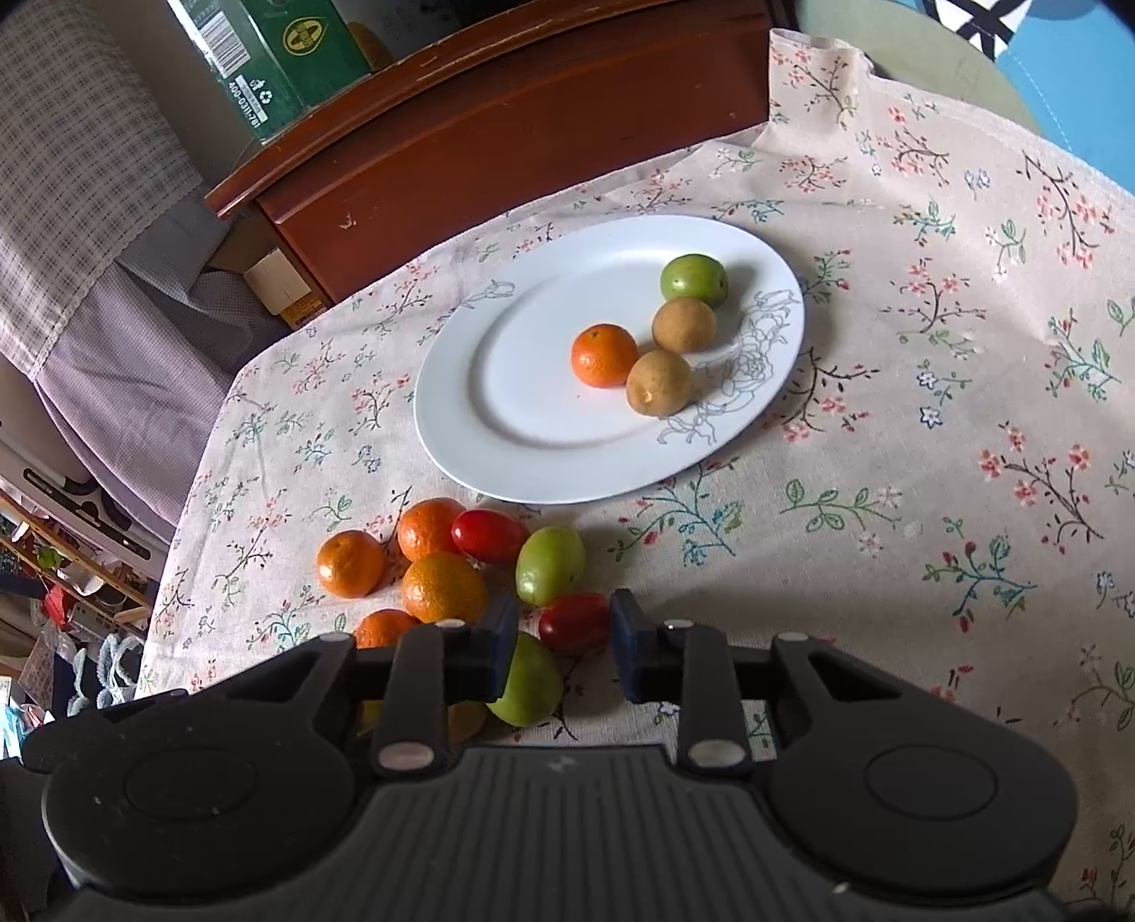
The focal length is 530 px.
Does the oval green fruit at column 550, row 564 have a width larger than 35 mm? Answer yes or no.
no
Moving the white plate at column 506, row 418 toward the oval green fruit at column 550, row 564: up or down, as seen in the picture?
down
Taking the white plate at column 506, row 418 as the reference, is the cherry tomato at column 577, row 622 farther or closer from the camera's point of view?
closer
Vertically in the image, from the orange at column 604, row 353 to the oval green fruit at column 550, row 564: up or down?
down
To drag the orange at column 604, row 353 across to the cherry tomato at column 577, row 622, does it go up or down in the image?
down
